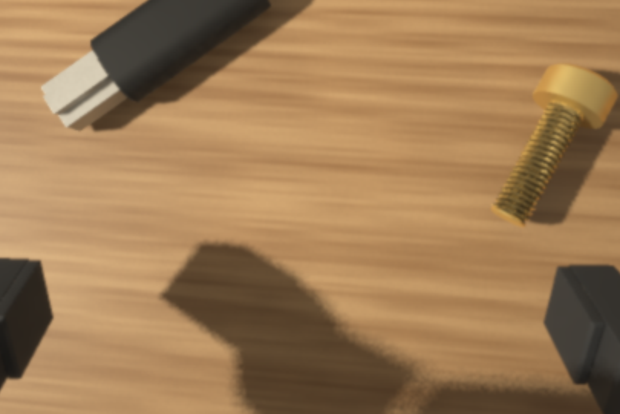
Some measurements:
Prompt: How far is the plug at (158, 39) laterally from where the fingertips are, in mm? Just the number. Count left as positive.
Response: 32

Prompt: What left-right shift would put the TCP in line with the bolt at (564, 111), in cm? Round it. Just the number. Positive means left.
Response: -6

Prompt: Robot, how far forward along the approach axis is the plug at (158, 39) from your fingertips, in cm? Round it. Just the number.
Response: 4

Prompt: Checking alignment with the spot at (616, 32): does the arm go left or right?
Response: right

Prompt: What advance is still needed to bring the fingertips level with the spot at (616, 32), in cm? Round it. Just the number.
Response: 4

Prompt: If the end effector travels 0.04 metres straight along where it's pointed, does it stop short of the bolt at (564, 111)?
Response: No

